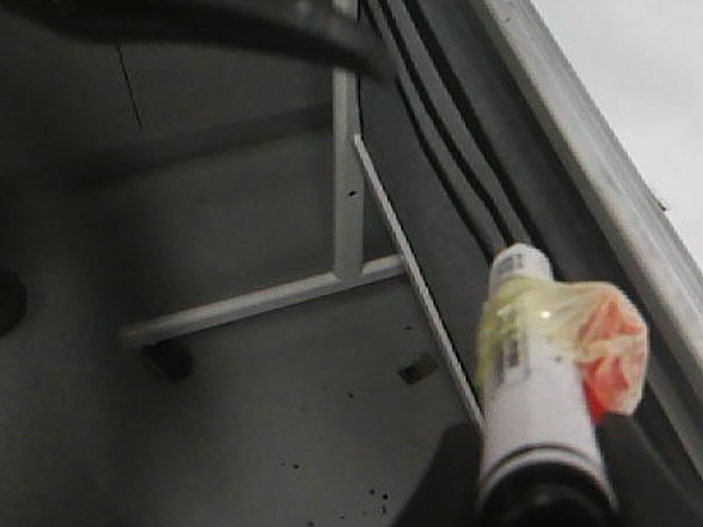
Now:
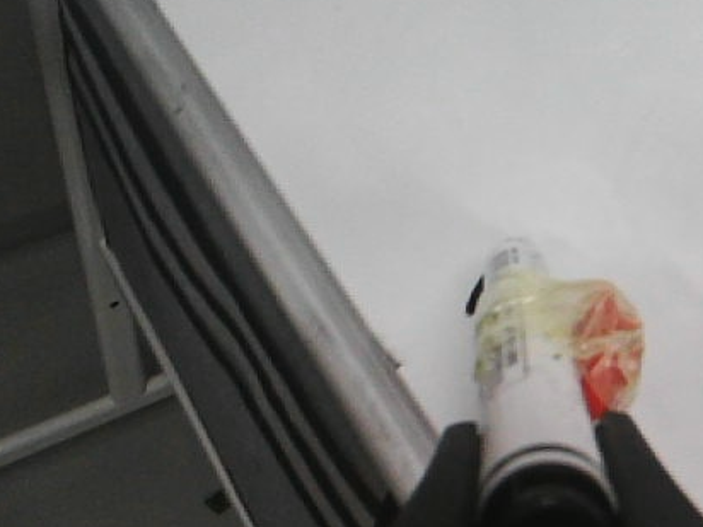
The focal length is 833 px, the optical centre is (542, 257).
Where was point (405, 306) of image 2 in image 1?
[671, 167]
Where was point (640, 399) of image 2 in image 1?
out of view
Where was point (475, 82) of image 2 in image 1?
out of view
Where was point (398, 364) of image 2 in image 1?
[664, 208]
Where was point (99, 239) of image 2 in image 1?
[352, 133]
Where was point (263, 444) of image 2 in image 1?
hidden
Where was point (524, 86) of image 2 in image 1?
out of view
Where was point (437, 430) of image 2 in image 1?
[688, 255]
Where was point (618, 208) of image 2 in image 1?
out of view
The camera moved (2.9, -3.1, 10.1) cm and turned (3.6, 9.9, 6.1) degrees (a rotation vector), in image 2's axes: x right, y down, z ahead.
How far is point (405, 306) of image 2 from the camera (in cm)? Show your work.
Match in image 1: (671, 167)
Lens distortion: small
With the camera's turn undone = (671, 167) rotated by (-3.6, -9.9, -6.1) degrees = (519, 215)
Parallax in x = 519 - 405 = 114 px
Pixels from centre = 519 - 542 = -23 px
Depth = (focal length · move right - pixels from centre · move ahead) / parallax = (833 · 2.9 - (-23) · 10.1) / 114 = (2415.7 - (-232.3)) / 114 = 2648 / 114 = 23.2 cm
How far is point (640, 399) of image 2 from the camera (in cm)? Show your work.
Match in image 1: out of view, so can't triangulate
Depth ≈ 20.2 cm
